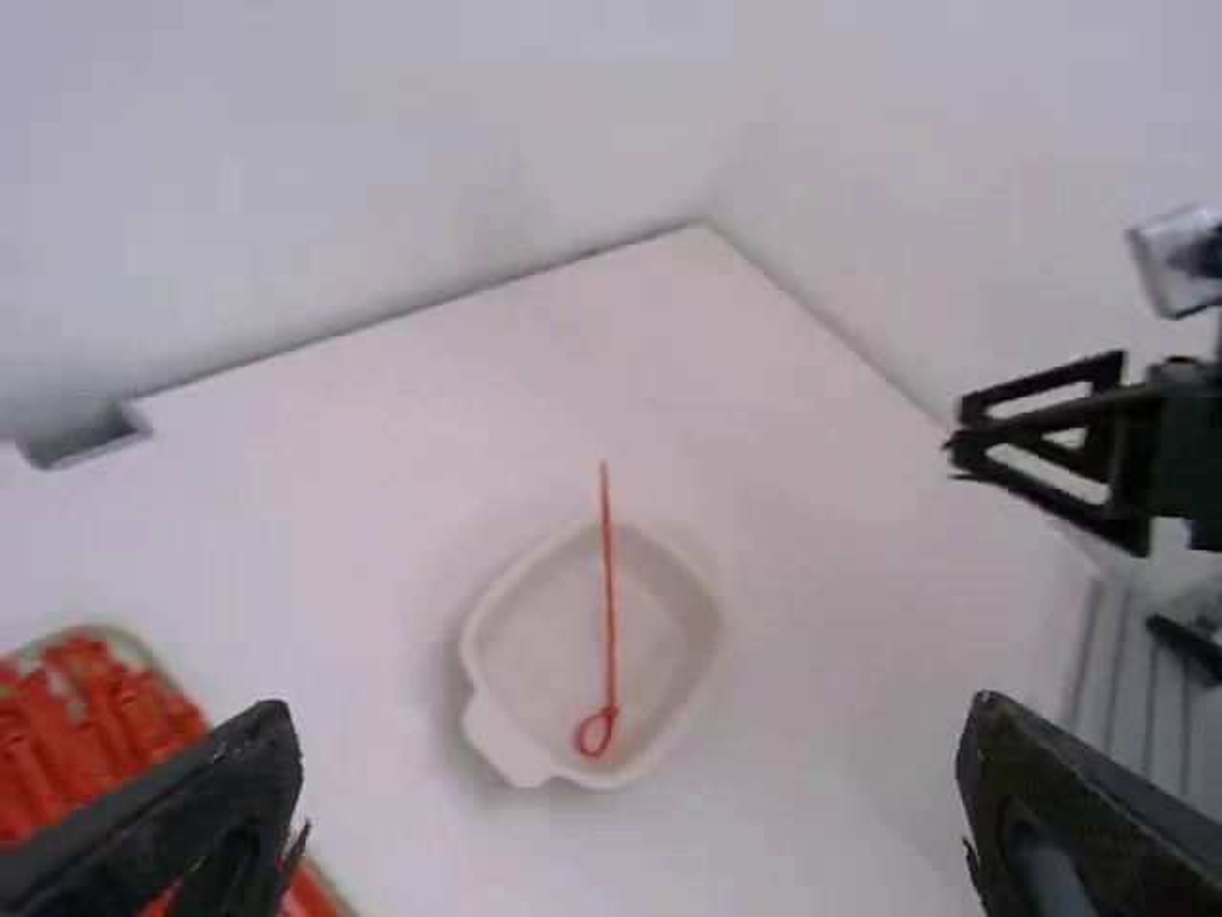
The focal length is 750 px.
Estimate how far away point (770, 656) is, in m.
0.584
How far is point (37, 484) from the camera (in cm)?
42.6
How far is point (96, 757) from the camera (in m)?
0.345
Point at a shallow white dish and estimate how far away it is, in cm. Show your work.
Position in the image: (531, 644)
Endpoints: (504, 575), (671, 742)
Apparent size = sqrt((671 - 504)**2 + (742 - 575)**2) = 236 px
Physical size ~ 14.7 cm
Depth = focal length * physical size / apparent size = 750 * 14.7 / 236 = 46.7 cm
